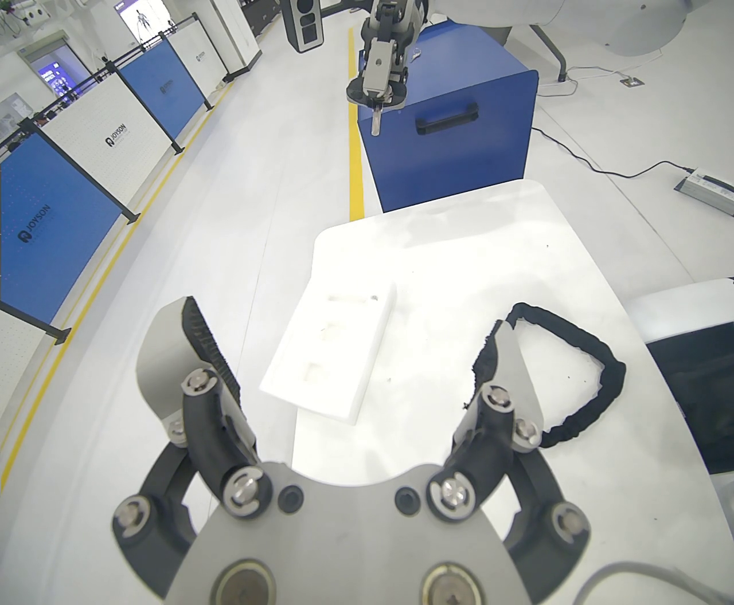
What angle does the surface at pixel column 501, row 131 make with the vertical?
0 deg

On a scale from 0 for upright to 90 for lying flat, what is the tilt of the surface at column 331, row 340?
89 deg

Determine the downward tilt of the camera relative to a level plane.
52 deg

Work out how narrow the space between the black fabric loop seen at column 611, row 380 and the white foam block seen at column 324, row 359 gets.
21cm

